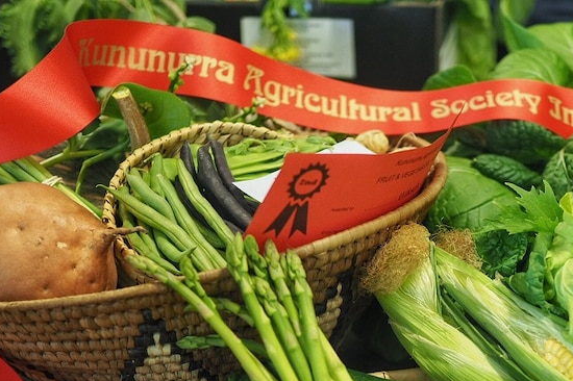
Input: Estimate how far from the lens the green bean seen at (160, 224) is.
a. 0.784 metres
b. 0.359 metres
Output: a
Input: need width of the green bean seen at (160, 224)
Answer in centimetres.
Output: 1.0 centimetres
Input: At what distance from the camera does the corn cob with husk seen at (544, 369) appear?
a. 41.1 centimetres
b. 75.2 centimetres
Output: b
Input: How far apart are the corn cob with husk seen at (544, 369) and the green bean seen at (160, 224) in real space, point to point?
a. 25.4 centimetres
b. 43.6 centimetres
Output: a
